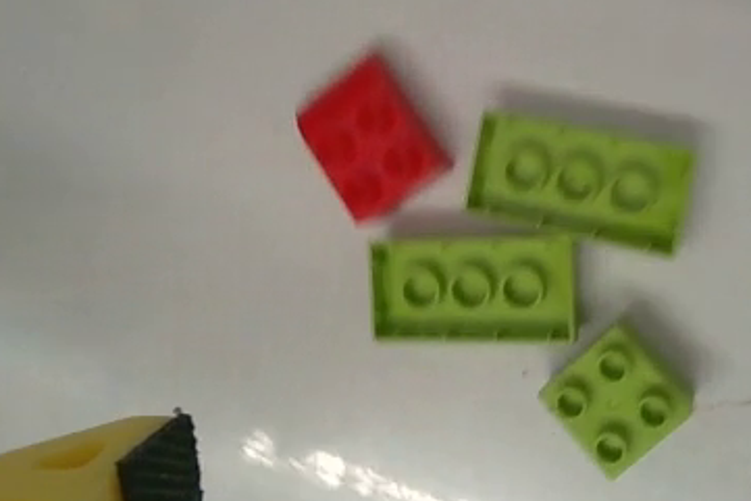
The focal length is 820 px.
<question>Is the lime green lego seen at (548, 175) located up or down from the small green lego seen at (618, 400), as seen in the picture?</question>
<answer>up</answer>
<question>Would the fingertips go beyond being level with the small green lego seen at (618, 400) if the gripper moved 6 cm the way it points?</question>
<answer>nope</answer>
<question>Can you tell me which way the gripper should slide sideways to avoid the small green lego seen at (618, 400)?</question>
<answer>left</answer>
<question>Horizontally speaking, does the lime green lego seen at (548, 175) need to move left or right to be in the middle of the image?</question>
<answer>left</answer>
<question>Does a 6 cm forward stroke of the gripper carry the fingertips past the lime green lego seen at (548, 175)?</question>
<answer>nope</answer>
